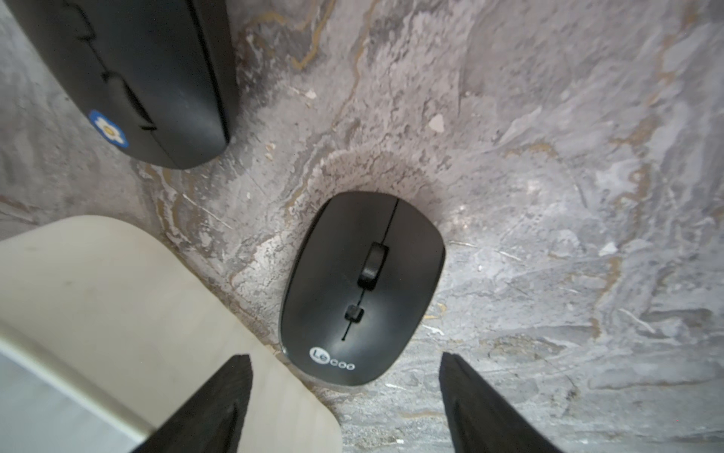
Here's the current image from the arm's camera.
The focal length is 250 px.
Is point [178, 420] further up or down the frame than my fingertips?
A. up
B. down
B. down

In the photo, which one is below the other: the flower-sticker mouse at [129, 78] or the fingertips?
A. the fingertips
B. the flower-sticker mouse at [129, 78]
A. the fingertips

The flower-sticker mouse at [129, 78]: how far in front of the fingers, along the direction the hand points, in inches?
0.8 in

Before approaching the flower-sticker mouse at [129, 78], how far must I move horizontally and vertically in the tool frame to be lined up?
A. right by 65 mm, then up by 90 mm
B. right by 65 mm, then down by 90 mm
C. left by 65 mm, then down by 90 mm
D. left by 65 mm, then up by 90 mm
D. left by 65 mm, then up by 90 mm

